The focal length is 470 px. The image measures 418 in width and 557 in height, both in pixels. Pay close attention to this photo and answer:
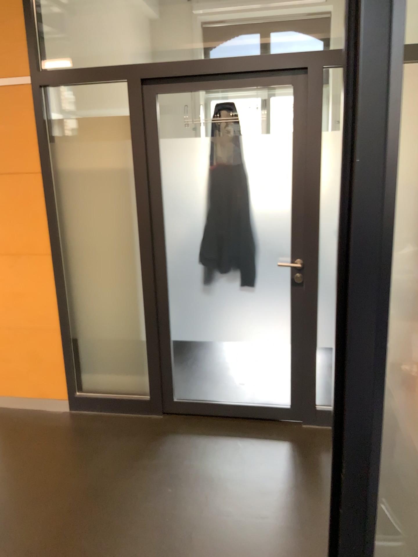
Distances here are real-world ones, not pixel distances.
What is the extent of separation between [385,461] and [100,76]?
2.48m

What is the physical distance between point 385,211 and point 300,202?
1.92m

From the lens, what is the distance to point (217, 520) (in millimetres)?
2139

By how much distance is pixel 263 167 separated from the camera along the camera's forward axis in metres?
2.63

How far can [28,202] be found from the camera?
2863 millimetres

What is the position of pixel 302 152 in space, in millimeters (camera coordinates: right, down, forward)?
(511, -650, 2529)

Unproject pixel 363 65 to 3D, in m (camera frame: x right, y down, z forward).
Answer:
(0.24, -0.32, 0.72)

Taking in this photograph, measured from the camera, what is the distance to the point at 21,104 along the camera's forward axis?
276cm

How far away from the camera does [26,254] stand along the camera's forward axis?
2959mm

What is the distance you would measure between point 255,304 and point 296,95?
1193mm

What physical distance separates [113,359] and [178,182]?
130cm

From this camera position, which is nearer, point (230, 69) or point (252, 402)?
point (230, 69)

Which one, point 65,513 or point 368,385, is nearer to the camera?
point 368,385

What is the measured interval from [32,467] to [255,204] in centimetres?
191

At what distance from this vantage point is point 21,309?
306 cm

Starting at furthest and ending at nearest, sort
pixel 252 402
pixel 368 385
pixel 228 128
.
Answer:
pixel 252 402, pixel 228 128, pixel 368 385

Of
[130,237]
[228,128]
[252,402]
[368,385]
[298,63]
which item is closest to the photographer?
[368,385]

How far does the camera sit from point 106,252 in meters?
2.98

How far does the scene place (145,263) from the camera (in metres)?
2.82

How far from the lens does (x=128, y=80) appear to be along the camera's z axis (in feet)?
8.57

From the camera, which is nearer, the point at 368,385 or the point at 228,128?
the point at 368,385

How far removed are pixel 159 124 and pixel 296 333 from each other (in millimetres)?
1455

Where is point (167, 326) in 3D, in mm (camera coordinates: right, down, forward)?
(-252, 337, 2918)
